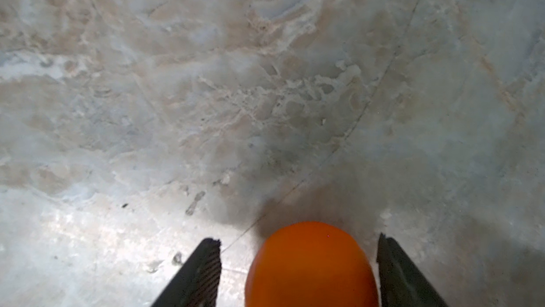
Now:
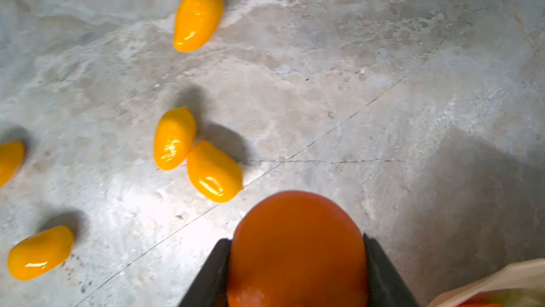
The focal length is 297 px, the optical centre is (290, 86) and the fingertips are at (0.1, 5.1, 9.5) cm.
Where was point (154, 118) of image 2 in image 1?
out of view
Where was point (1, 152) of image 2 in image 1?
out of view
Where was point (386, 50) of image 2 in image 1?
[265, 140]
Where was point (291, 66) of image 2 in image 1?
[91, 186]
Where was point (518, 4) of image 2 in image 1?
[486, 38]
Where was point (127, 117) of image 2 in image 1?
out of view
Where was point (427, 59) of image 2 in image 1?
[337, 147]
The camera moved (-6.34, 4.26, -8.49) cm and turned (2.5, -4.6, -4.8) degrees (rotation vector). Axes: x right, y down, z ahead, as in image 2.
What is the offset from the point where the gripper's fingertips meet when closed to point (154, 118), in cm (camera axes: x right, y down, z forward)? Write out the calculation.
Same point in image 1: out of view, so can't triangulate
Depth by eye ≈ 19.5 cm
Right of the camera = (x - centre x) × depth / focal length = (154 - 290) × 19.5 / 297 = -8.9 cm
Down from the camera = (y - centre y) × depth / focal length = (118 - 86) × 19.5 / 297 = 2.1 cm
Offset = (right, down, depth) - fingertips = (-8.9, 2.1, 19.5) - (0.1, 5.1, 9.5) = (-9.0, -3.0, 10.0) cm
Between the fingers? no
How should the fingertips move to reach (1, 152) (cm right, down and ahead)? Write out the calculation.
Same point in image 1: out of view, so can't triangulate
Depth by eye ≈ 18.5 cm
Right of the camera ≈ -18.2 cm
Down from the camera ≈ 3.8 cm
Offset = (right, down, depth) - fingertips = (-18.2, 3.8, 18.5) - (0.1, 5.1, 9.5) = (-18.3, -1.3, 9.0) cm
Between the fingers? no
